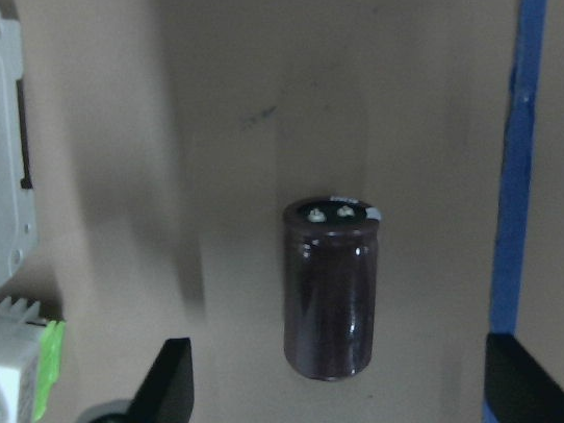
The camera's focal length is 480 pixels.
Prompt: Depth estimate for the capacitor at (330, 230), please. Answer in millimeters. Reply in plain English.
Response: Somewhere near 140mm.

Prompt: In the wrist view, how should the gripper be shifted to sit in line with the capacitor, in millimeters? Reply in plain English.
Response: About 3mm to the left and 43mm up.

